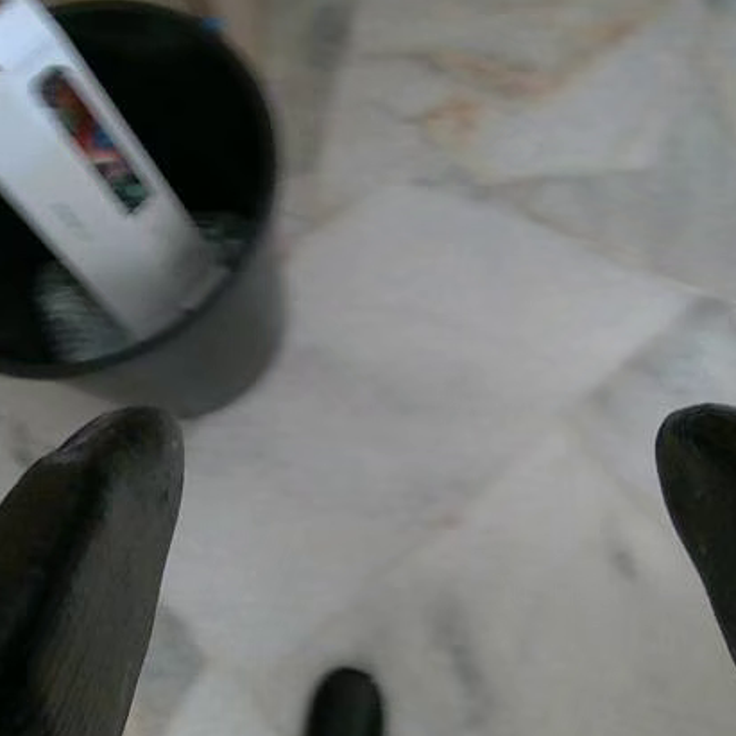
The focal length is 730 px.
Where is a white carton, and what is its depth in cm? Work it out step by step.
Pixel: (65, 172)
Edge pixels: (15, 209), (121, 115)
Span in pixels = √((121 − 15)² + (209 − 115)²) = 142 px
True span ≈ 11.5 cm
Distance = focal length × true span / span in pixels = 730 × 11.5 / 142 = 59.1 cm
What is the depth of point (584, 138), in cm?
81.2
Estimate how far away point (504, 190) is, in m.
0.798
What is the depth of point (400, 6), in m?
0.863
